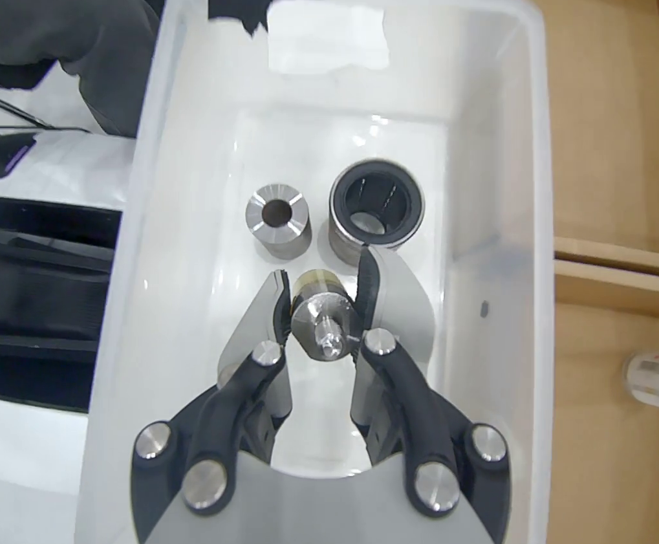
The range from the camera to the silver collet-like sleeve at column 277, row 218 is 193 mm.
The direct distance between pixel column 444, row 198 and the silver collet-like sleeve at column 277, row 218 works out to 132 mm.
Measured from the camera, the farther of pixel column 260, row 204 and pixel column 566, row 229 is pixel column 566, row 229.
